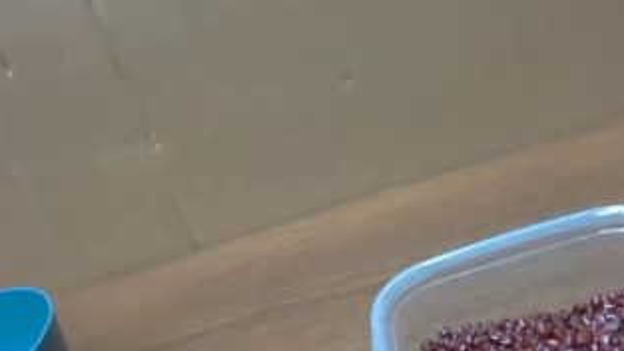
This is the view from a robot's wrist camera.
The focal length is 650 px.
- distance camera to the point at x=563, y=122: 60.8 cm
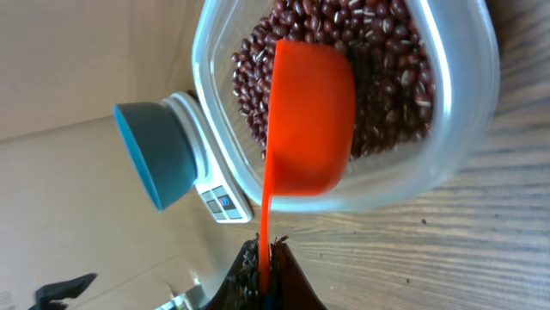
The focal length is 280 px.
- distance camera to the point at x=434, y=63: 6.5 cm
